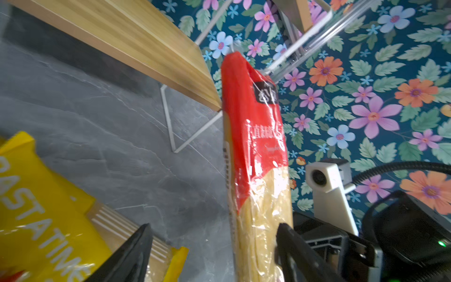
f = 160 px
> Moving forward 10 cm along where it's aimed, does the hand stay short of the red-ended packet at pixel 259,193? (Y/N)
N
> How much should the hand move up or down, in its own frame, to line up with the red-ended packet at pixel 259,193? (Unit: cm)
2.0 cm down
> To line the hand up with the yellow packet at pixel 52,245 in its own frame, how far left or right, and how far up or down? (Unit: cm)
14.8 cm left; 5.4 cm down
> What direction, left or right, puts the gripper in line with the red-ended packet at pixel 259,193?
right
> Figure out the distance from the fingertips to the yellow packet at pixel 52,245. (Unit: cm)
16.1 cm
